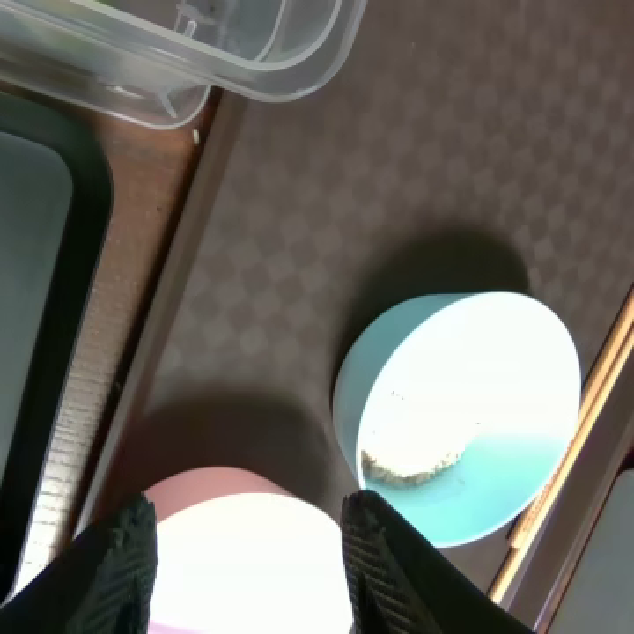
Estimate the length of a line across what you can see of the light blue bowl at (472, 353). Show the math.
Actual span ~ 11.7 cm
Opposite edges: (368, 326), (550, 476)
Span in the image = sqrt((550 - 368)**2 + (476 - 326)**2) = 236 px
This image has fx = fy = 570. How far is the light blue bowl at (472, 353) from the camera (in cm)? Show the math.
Distance from the camera = focal length * actual span / span in the image = 570 * 11.7 / 236 = 28.3 cm
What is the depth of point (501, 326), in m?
0.273
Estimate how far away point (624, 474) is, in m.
0.368
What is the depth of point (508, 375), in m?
0.286
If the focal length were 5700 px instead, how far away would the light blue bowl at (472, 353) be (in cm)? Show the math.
Distance from the camera = focal length * actual span / span in the image = 5700 * 11.7 / 236 = 282.6 cm
